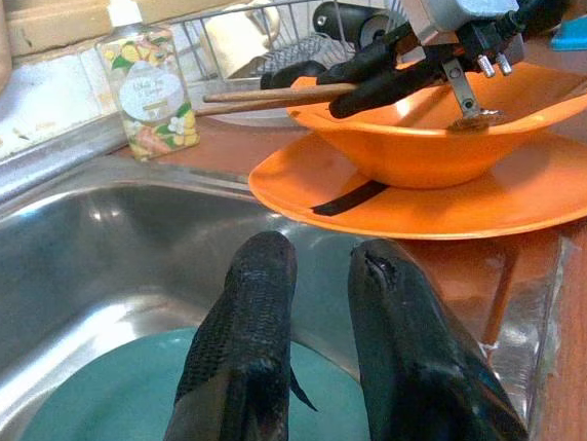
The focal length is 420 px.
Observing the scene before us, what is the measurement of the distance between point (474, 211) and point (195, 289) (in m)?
0.289

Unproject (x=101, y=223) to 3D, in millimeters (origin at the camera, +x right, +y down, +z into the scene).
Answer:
(-189, 3, 400)

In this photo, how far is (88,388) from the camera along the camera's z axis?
0.293 m

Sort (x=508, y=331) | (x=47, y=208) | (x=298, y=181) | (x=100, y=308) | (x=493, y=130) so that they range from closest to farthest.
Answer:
(x=508, y=331) < (x=493, y=130) < (x=298, y=181) < (x=47, y=208) < (x=100, y=308)

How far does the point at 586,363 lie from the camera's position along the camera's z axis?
0.542 feet

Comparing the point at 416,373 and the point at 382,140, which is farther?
the point at 382,140

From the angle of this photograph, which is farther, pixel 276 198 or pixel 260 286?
pixel 276 198

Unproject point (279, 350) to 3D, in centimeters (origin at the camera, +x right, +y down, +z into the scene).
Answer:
(-0.2, 2.0, 6.4)

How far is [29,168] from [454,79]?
16.47 inches

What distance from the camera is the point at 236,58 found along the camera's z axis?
1.758 feet

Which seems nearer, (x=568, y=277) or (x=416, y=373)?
(x=416, y=373)

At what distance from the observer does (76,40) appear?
0.477 meters

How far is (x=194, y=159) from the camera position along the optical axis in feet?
1.411

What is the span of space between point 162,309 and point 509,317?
34.9 centimetres

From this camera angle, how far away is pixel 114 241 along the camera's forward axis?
1.344 ft

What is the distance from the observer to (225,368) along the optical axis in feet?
0.197

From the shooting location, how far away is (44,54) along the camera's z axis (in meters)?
0.449

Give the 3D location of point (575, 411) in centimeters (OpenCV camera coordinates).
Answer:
(10.1, 6.9, 15.0)

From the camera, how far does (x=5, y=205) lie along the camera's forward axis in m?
0.383

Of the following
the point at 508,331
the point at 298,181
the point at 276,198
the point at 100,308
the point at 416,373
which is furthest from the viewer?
the point at 100,308

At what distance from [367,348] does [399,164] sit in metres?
0.179

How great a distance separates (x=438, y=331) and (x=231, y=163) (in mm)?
358

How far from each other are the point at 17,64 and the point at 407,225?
44.0 cm
